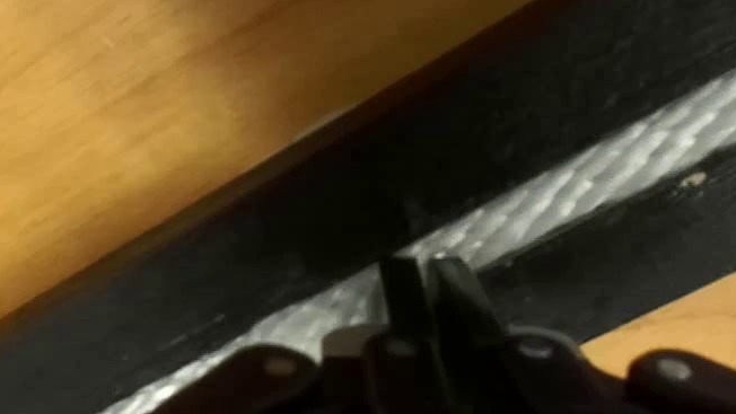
> Looking at this photo, is the surface at (154, 178) or the surface at (33, 396) farther from where the picture was taken?
The surface at (154, 178) is more distant.
> Tell me the distance from the viewpoint to the surface at (429, 389).
That's 4.6 inches.
> I'm trying to figure out how much farther back the surface at (24, 278) is than the surface at (599, 75). Any idea?
Around 2.7 inches deeper.
> How far does the camera sit from the surface at (256, 246)?
The camera is 6.6 inches from the surface at (256, 246).
> What distance is the surface at (67, 87) from the camera at?
That's 8.1 inches.
